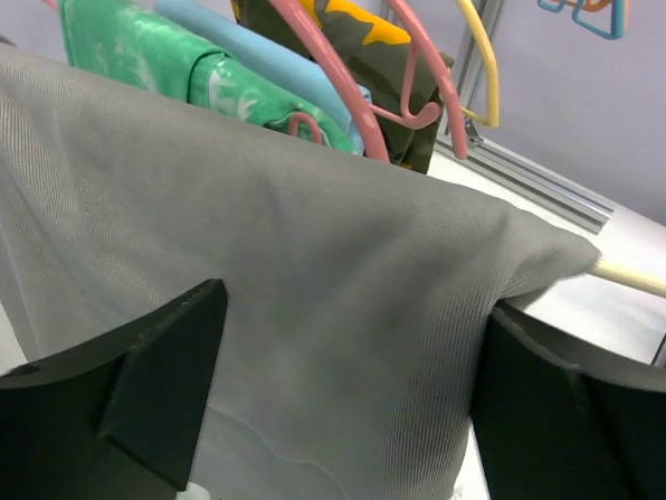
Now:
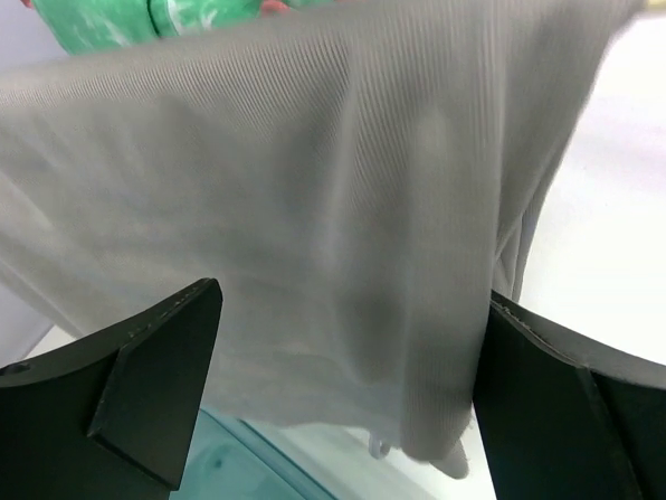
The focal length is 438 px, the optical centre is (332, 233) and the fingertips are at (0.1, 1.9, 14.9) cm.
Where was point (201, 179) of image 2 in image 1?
[239, 239]
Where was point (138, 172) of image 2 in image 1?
[189, 208]
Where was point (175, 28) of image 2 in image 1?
[209, 95]
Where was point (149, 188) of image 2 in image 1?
[189, 223]
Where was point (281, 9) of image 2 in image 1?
[309, 122]
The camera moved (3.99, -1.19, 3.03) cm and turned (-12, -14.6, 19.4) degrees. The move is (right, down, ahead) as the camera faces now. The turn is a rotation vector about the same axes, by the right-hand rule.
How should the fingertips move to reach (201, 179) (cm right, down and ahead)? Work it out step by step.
Match in image 1: (239, 239)
Lens distortion: small
Without the rotation = (239, 239) rotated by (12, 14.6, -19.4) degrees = (341, 160)
Disparity in x = 341 - 201 = 140 px
Pixels from centre = 341 - 332 = 9 px
Depth = (focal length · move right - pixels from centre · move ahead) / disparity = (438 · 3.99 - 9 · 3.03) / 140 = (1747.62 - 27.27) / 140 = 1720.35 / 140 = 12.3 cm
Right of the camera = (x - centre x) · depth / focal length = (201 - 332) · 12.3 / 438 = -3.7 cm
Down from the camera = (y - centre y) · depth / focal length = (179 - 233) · 12.3 / 438 = -1.5 cm
Offset = (right, down, depth) - fingertips = (-3.7, -1.5, 12.3) - (0.1, 1.9, 14.9) = (-3.8, -3.4, -2.6) cm
Between the fingers? no
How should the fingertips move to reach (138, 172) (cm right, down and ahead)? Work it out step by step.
Match in image 1: (189, 208)
Lens distortion: small
Without the rotation = (189, 208) rotated by (12, 14.6, -19.4) degrees = (286, 148)
Disparity in x = 286 - 138 = 148 px
Pixels from centre = 286 - 332 = -46 px
Depth = (focal length · move right - pixels from centre · move ahead) / disparity = (438 · 3.99 - (-46) · 3.03) / 148 = (1747.62 - (-139.38)) / 148 = 1887 / 148 = 12.8 cm
Right of the camera = (x - centre x) · depth / focal length = (138 - 332) · 12.8 / 438 = -5.7 cm
Down from the camera = (y - centre y) · depth / focal length = (172 - 233) · 12.8 / 438 = -1.8 cm
Offset = (right, down, depth) - fingertips = (-5.7, -1.8, 12.8) - (0.1, 1.9, 14.9) = (-5.8, -3.7, -2.1) cm
Between the fingers? no
